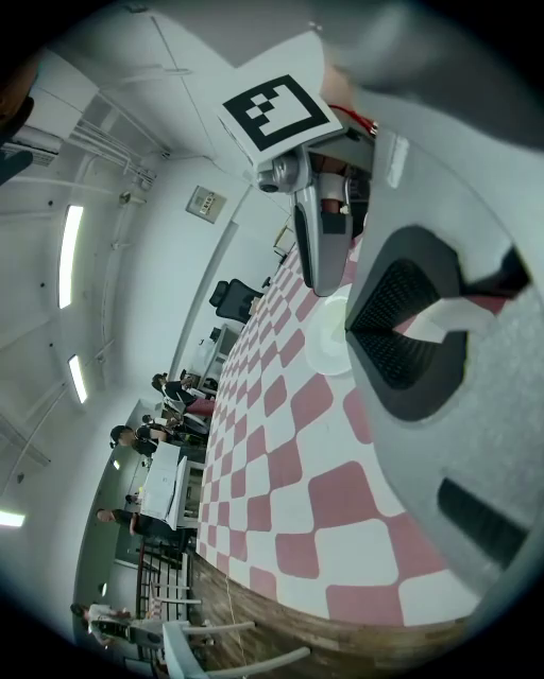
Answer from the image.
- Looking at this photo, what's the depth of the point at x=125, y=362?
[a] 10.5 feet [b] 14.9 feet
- [a]
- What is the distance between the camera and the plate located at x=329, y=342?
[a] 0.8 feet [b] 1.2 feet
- [a]
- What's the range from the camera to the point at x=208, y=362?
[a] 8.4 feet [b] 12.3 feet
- [a]
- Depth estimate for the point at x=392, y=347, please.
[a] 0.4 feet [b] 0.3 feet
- [b]
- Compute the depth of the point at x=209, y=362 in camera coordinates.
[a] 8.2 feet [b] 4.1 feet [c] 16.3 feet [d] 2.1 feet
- [a]
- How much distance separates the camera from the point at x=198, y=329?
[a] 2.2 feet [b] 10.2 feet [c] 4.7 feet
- [b]
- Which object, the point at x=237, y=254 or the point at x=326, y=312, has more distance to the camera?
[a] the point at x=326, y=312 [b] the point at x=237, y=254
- [b]
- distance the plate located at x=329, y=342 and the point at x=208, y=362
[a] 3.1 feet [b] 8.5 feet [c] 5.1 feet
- [b]
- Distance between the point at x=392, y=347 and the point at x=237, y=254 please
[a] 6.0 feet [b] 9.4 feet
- [b]
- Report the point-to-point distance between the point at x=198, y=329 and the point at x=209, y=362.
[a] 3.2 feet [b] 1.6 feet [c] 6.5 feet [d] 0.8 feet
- [a]
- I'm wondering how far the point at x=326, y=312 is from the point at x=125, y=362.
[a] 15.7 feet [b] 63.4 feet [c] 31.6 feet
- [a]
